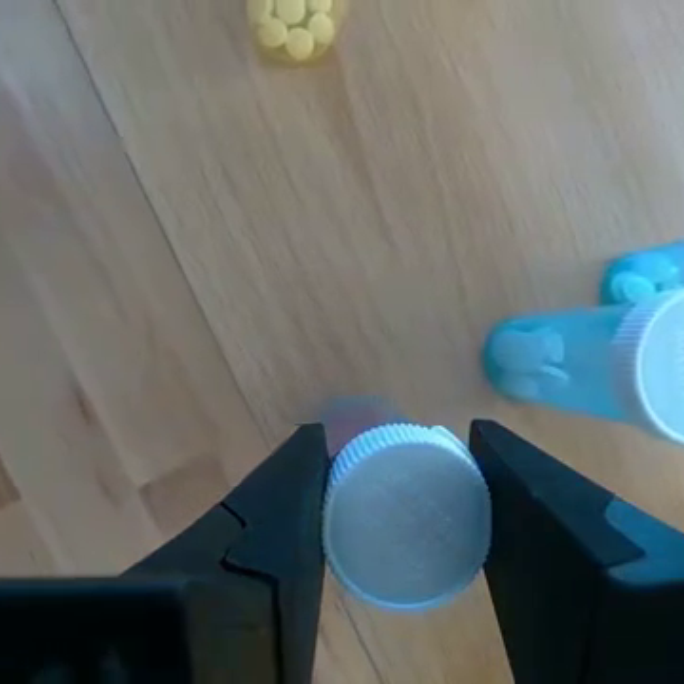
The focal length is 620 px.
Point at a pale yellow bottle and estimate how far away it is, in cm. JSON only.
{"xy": [297, 48], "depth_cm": 14.3}
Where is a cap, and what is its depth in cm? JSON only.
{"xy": [405, 496], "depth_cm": 8.8}
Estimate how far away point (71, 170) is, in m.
0.271
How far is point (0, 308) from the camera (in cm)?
26.5
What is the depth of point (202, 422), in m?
0.285
